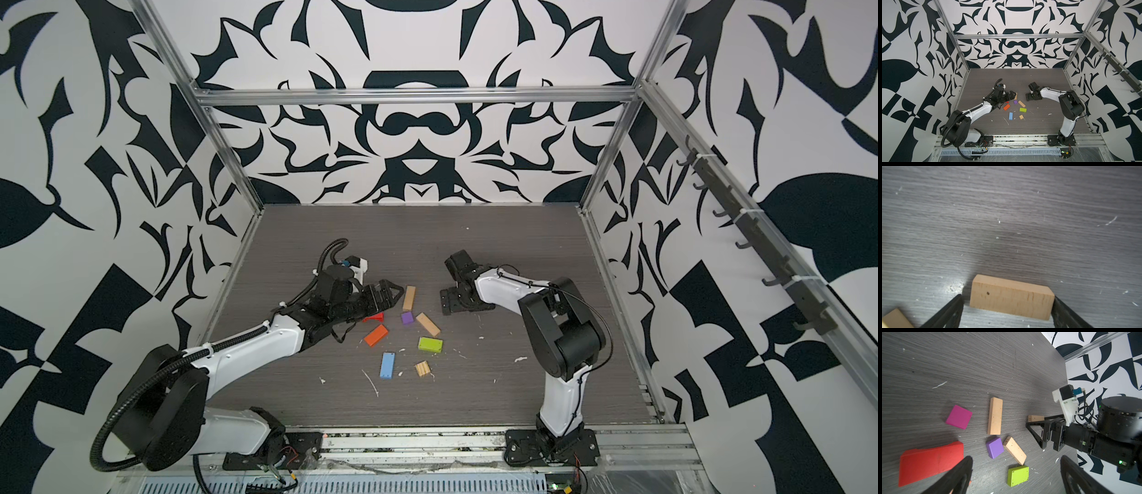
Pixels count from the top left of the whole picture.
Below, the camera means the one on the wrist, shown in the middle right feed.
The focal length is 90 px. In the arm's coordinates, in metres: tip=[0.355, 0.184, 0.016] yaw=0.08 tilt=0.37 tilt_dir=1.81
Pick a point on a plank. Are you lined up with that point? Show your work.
Plank: pixel (1013, 300)
Where the gripper would land: (1005, 299)
Error right in the image: about 0.008 m
Error up in the image: about 0.006 m
Image right, in the arm's axes = (cos(yaw), sin(yaw)) = (cos(0.08), sin(0.08)) = (0.997, 0.080)
Image up, in the arm's axes = (-sin(yaw), cos(yaw)) = (-0.080, 0.997)
Move = error right * image right + error up * image up = 0.008 * (0.997, 0.080) + 0.006 * (-0.080, 0.997) = (0.007, 0.007) m
Goal = tip + move = (0.355, 0.184) + (0.007, 0.007) = (0.362, 0.191) m
Length of the move = sqrt(0.007^2 + 0.007^2) = 0.010 m
Lined up (within 0.02 m)? 0.010 < 0.02, so yes
